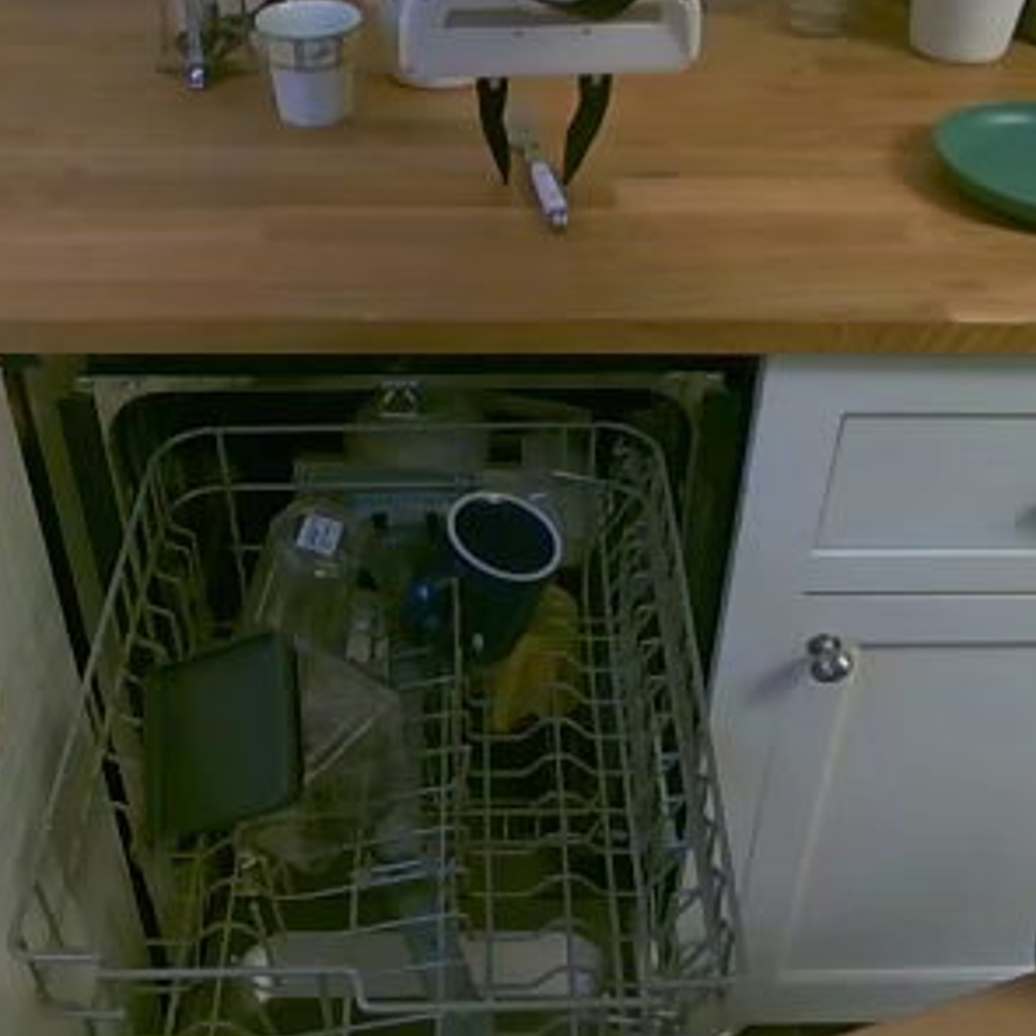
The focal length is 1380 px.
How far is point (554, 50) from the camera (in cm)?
91.1
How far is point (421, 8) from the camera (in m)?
0.882
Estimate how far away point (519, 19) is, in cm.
89.5
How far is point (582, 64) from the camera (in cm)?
92.1
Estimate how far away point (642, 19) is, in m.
0.899
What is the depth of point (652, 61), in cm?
92.1
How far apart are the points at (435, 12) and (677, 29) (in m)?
0.159
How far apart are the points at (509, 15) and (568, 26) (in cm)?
4.0
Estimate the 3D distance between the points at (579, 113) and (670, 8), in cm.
10.1
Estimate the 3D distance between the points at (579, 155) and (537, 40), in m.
0.107
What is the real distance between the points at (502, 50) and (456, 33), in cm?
3.3
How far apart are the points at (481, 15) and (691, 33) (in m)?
0.138
